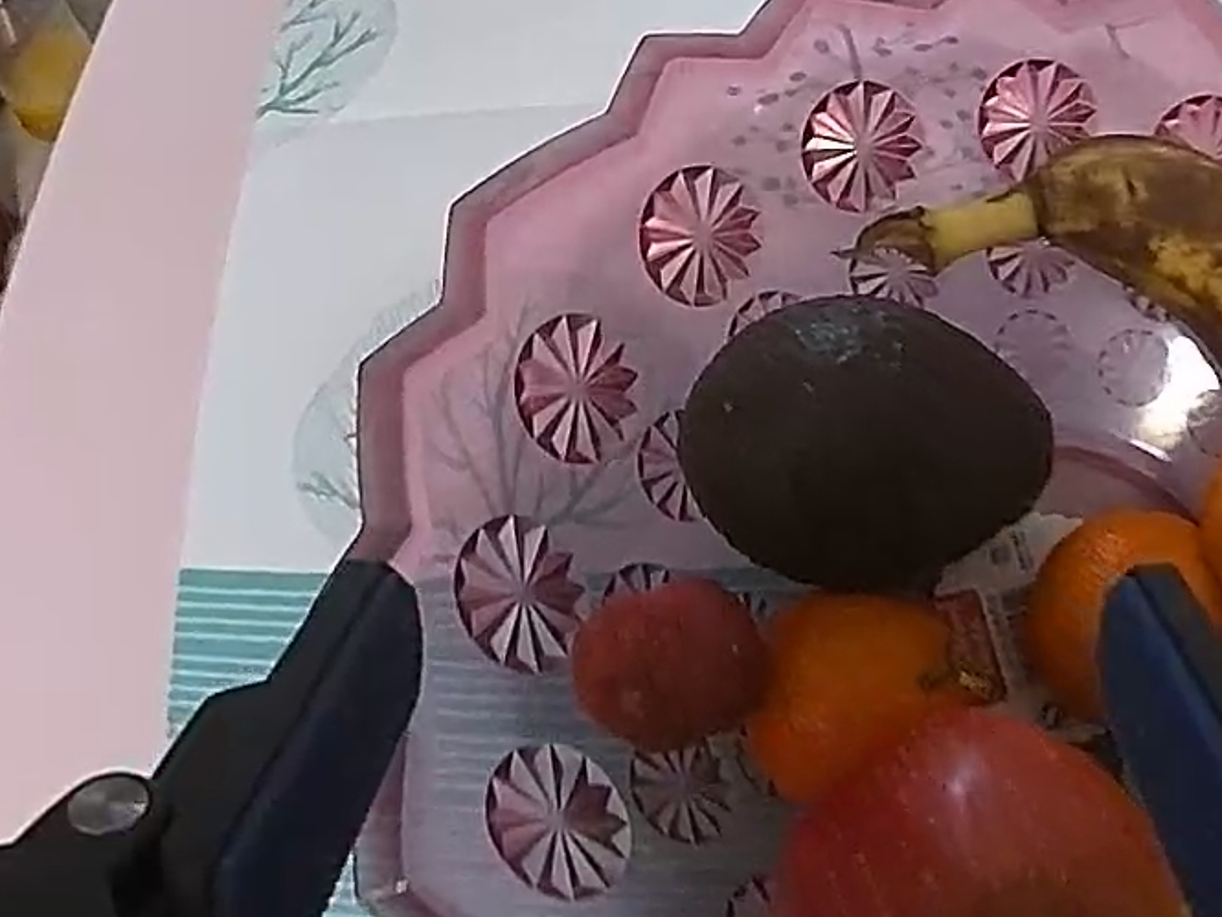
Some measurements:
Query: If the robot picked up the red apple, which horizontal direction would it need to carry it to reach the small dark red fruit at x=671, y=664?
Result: left
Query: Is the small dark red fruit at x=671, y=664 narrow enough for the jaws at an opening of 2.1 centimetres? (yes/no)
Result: No.
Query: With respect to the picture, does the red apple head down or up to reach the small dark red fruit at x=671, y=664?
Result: up
